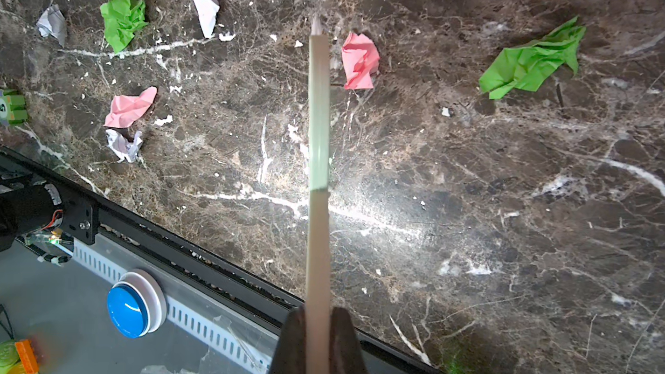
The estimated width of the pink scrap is 32 millimeters.
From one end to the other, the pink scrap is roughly 48 millimeters.
